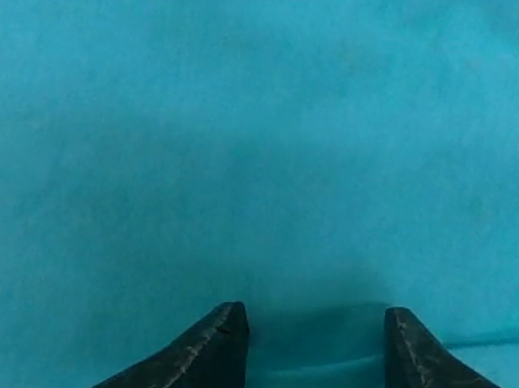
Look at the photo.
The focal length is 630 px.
Moving forward 2.9 inches along where it's aimed, does the hand stay short of the teal cloth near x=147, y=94?

No.

Looking at this frame, should the TCP go left to align with the teal cloth?

Yes.

